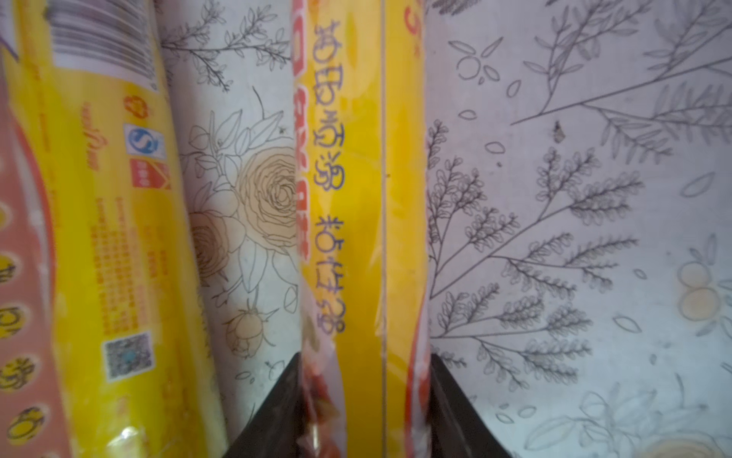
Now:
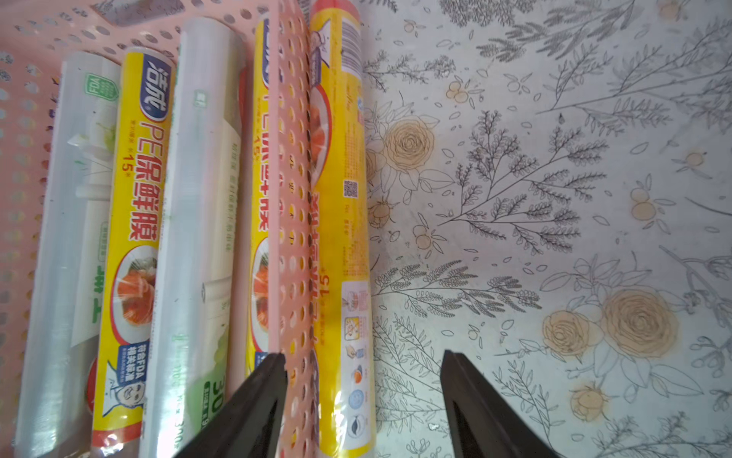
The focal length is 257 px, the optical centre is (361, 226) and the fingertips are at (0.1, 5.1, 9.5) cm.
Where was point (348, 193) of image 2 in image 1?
[122, 369]
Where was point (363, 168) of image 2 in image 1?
[166, 292]
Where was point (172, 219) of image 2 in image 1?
out of view
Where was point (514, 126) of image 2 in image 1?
[473, 152]
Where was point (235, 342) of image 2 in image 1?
out of view
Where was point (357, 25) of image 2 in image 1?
out of view
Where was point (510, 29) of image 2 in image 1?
out of view
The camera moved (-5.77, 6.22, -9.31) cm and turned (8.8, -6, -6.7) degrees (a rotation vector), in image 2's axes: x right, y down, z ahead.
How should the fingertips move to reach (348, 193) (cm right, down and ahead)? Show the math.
Same point in image 1: (122, 369)
Lens distortion: small
With the camera's turn undone = (122, 369) rotated by (-8.8, 6, 6.7) degrees = (133, 380)
Shift in x = 133 - 348 = -215 px
Pixels from centre = 133 - 361 = -228 px
Depth = (focal length * move right - pixels from centre * move ahead) / shift = (257 * (-5.77) - (-228) * (-9.31)) / (-215) = (-1482.89 - 2122.68) / (-215) = -3605.57 / (-215) = 16.8 cm
Right of the camera: about -0.8 cm
Down from the camera: about -2.0 cm
Offset = (right, down, depth) - fingertips = (-0.8, -2.0, 16.8) - (0.1, 5.1, 9.5) = (-0.9, -7.1, 7.3) cm
Between the fingers? no
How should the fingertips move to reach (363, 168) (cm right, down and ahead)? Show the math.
Same point in image 1: (166, 292)
Lens distortion: small
With the camera's turn undone = (166, 292) rotated by (-8.8, 6, 6.7) degrees = (190, 308)
Shift in x = 190 - 363 = -173 px
Pixels from centre = 190 - 361 = -171 px
Depth = (focal length * move right - pixels from centre * move ahead) / shift = (257 * (-5.77) - (-171) * (-9.31)) / (-173) = (-1482.89 - 1592.01) / (-173) = -3074.9 / (-173) = 17.8 cm
Right of the camera: about 0.1 cm
Down from the camera: about -3.7 cm
Offset = (right, down, depth) - fingertips = (0.1, -3.7, 17.8) - (0.1, 5.1, 9.5) = (0.0, -8.8, 8.3) cm
Between the fingers? no
